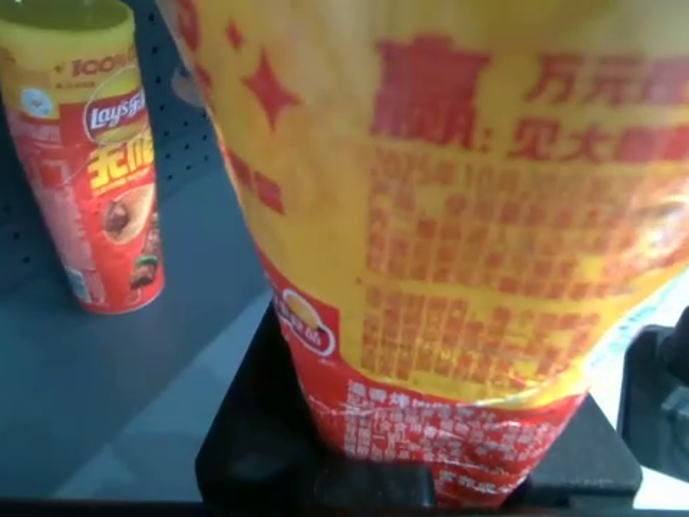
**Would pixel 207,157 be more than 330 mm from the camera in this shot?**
yes

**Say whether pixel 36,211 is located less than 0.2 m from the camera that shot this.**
no

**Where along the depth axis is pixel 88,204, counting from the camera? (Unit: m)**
About 0.283 m from the camera.

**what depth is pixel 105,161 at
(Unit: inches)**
Looks like 10.8 in.

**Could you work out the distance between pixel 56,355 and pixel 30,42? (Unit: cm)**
19.7 cm or so.

